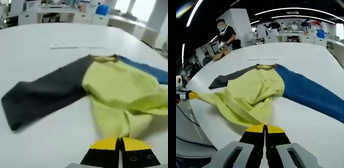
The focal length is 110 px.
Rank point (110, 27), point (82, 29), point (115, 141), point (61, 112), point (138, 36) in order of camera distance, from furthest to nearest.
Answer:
point (138, 36), point (110, 27), point (82, 29), point (61, 112), point (115, 141)

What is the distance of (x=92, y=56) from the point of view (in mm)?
456

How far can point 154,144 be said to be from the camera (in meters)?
0.181

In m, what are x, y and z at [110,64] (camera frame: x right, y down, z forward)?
(0.096, -0.072, 0.411)

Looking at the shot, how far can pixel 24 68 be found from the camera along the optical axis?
0.349m

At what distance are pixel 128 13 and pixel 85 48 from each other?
16.627ft

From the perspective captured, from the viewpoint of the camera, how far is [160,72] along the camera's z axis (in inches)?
17.43

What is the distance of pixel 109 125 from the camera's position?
0.206 metres

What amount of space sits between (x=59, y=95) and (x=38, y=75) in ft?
0.383

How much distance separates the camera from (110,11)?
14.271 ft

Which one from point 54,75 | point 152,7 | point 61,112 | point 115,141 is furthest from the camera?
point 152,7

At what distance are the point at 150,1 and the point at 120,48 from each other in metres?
5.384

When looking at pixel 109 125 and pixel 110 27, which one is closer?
pixel 109 125

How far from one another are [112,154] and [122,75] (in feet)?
1.037

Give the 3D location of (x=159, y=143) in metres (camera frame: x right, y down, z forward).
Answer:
(0.157, 0.135, 0.182)

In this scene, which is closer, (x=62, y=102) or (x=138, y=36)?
(x=62, y=102)

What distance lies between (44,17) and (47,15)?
0.547 ft

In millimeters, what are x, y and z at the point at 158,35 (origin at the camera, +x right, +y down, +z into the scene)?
(2458, -1785, 3057)

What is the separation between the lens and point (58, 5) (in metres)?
4.507

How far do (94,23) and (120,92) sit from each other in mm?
2357

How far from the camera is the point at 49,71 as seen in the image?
0.351 metres

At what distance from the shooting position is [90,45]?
555mm

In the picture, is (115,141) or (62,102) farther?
(62,102)
